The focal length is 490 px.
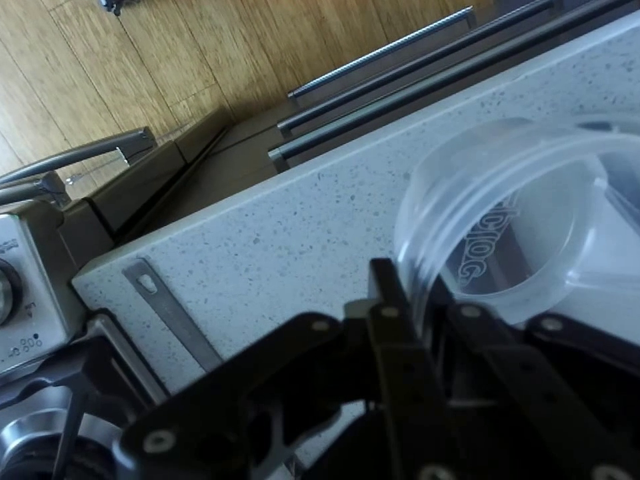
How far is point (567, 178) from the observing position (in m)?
0.213

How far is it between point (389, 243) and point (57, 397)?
33.2 centimetres

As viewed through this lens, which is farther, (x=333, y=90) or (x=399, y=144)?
(x=333, y=90)

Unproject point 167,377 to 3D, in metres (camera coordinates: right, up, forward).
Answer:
(-0.129, -0.116, 0.409)

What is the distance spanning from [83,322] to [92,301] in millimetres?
17

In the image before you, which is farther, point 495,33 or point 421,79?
point 495,33

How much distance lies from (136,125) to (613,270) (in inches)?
46.98

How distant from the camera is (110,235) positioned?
18.23 inches

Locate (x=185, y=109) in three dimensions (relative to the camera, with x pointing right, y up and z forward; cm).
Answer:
(-33.0, 32.0, 119.3)

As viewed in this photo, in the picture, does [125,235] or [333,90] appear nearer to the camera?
[125,235]

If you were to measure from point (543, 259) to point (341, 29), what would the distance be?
1.039m

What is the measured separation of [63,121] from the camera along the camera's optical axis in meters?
1.208

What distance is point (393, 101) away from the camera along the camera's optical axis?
1.320 feet

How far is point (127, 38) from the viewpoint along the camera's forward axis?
1.138 meters

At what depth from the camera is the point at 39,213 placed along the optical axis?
0.378 m

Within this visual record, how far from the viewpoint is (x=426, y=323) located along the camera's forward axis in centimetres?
15.1

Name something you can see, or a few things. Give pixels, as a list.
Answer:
- clear plastic cup (546, 227)

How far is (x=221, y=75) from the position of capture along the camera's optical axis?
116.6 cm
